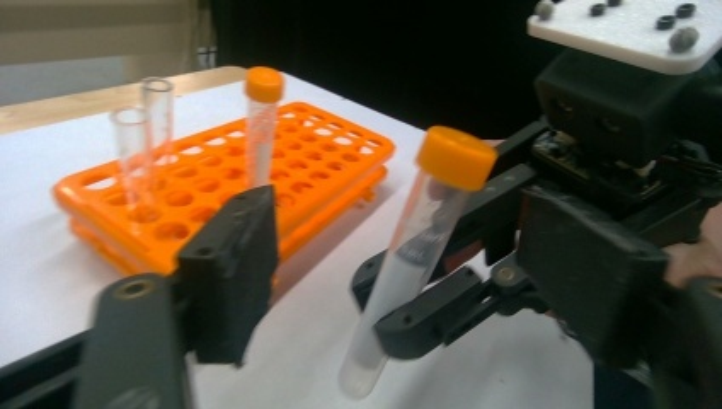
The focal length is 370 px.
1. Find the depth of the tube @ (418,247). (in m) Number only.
0.11
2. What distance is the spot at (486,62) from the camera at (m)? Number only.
1.00
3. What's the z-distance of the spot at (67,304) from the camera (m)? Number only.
0.21
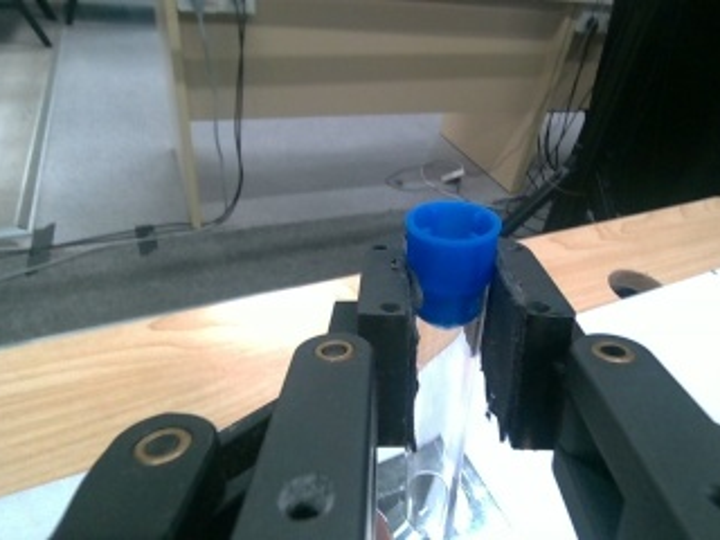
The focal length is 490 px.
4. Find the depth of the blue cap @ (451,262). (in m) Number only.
0.09
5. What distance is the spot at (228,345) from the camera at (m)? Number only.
0.29
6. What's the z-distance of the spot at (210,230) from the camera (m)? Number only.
1.54
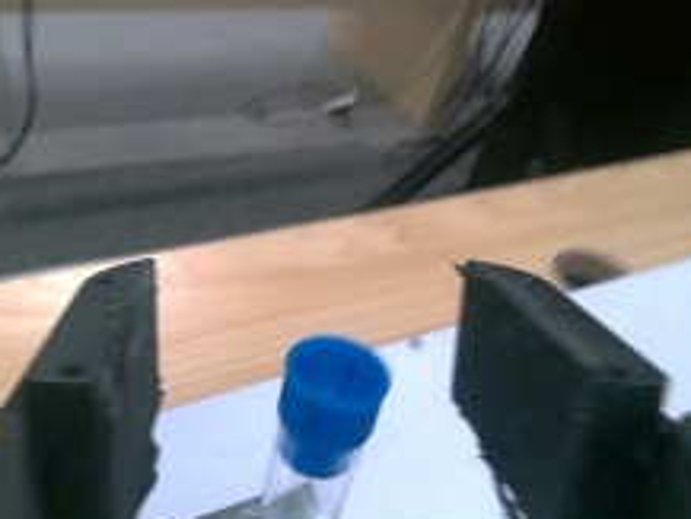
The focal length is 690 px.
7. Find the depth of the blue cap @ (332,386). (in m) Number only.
0.11
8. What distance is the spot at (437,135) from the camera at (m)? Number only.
1.93
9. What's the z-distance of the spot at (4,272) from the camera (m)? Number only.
1.21
